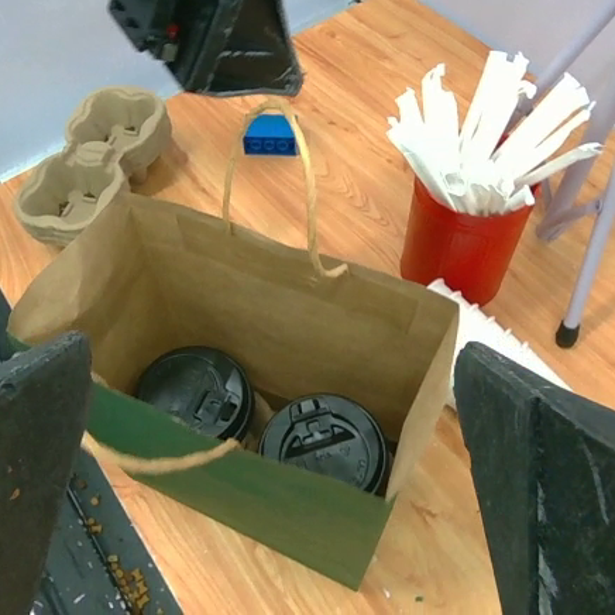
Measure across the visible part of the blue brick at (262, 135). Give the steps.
Physical size ~ 5.9 cm
Edges: (244, 135), (294, 135)
Apparent size = 294 - 244 = 50 px
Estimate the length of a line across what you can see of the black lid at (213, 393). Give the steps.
Physical size ~ 8.3 cm
Edges: (155, 361), (251, 415)
Apparent size = sqrt((251 - 155)**2 + (415 - 361)**2) = 110 px
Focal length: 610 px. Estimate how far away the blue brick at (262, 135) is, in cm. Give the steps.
Distance = focal length * physical size / apparent size = 610 * 5.9 / 50 = 72.0 cm
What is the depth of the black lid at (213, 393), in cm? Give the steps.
Distance = focal length * physical size / apparent size = 610 * 8.3 / 110 = 46.0 cm
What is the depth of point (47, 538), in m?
0.122
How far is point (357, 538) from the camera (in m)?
0.336
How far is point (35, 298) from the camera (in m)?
0.334
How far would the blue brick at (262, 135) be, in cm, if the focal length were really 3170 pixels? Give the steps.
Distance = focal length * physical size / apparent size = 3170 * 5.9 / 50 = 374.1 cm
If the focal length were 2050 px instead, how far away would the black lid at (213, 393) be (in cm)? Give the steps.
Distance = focal length * physical size / apparent size = 2050 * 8.3 / 110 = 154.7 cm
